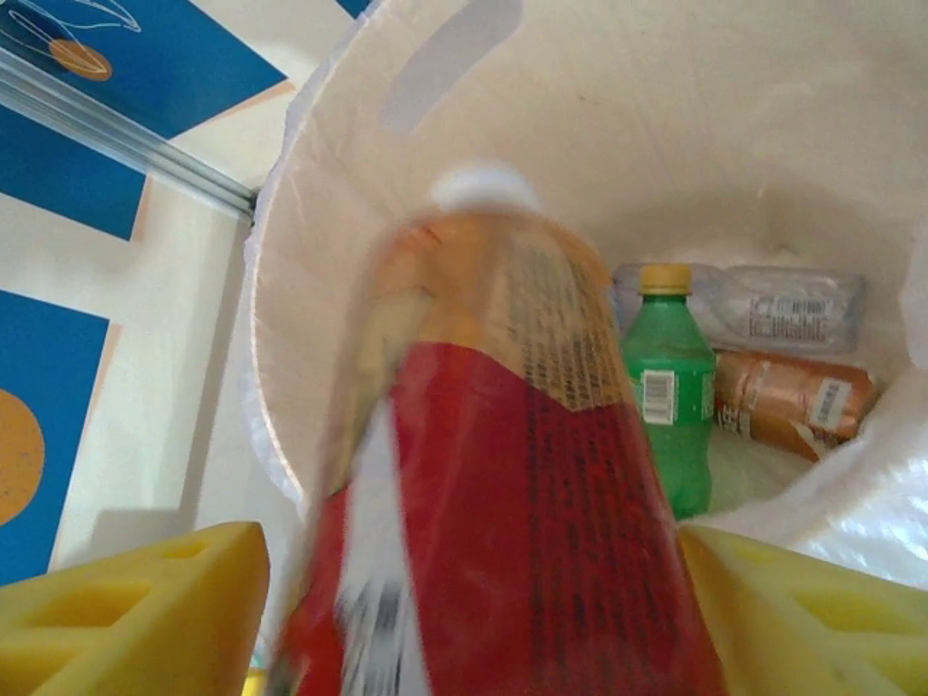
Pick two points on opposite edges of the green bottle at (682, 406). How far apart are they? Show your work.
Physical span ~ 14.8 cm
Edge pixels: (643, 268), (709, 498)
Span in pixels = sqrt((709 - 643)**2 + (498 - 268)**2) = 239 px
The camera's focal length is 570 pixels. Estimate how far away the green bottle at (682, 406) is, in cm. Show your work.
Depth = focal length * physical span / span in pixels = 570 * 14.8 / 239 = 35.3 cm
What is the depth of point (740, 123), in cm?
29.8
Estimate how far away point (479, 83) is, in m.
0.291
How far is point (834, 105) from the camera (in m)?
0.237
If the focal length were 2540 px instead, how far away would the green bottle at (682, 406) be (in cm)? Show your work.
Depth = focal length * physical span / span in pixels = 2540 * 14.8 / 239 = 157.3 cm
